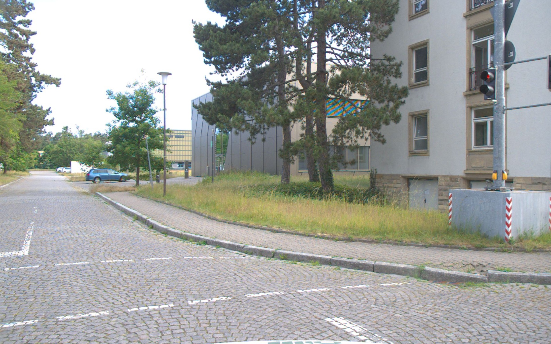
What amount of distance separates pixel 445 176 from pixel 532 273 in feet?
54.0

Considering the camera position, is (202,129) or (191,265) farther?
(202,129)

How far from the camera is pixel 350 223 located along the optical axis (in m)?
10.7

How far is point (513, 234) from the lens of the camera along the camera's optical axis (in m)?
8.80

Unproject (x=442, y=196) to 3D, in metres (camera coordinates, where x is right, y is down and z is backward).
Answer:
(8.07, 1.30, -23.09)

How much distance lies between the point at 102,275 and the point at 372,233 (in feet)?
18.3

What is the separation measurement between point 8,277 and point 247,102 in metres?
15.4

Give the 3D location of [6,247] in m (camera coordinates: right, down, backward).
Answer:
(-5.39, 1.48, -9.13)

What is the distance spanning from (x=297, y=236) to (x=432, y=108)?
51.6ft

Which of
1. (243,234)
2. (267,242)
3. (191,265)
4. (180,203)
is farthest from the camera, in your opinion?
(180,203)

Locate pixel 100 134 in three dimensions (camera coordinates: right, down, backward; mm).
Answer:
(-11892, -2217, -30644)

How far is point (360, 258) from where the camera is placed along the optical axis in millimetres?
8252

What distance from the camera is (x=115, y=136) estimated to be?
29492mm

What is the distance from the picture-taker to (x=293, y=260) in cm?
873

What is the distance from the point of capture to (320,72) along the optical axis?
2554 cm

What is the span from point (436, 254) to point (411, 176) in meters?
17.7

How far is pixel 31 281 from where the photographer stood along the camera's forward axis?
635cm

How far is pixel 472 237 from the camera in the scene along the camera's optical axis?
909cm

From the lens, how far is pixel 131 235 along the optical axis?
37.2ft

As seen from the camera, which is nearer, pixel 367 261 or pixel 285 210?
pixel 367 261

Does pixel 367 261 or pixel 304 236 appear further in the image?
pixel 304 236

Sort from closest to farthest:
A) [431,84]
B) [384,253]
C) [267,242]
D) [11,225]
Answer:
[384,253] → [267,242] → [11,225] → [431,84]

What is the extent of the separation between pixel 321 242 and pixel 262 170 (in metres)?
32.8
